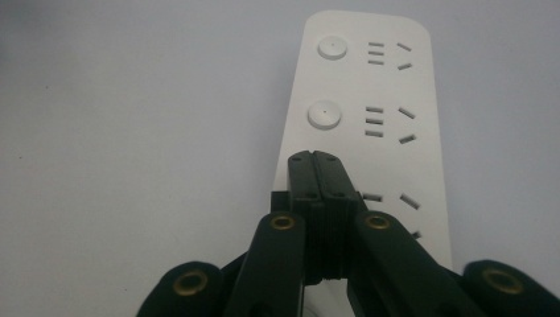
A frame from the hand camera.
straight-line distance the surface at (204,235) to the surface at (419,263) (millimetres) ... 103
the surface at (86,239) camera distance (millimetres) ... 136
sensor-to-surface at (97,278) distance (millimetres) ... 127
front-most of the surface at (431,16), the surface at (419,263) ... surface at (419,263)
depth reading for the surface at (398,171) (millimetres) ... 116
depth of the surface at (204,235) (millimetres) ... 136
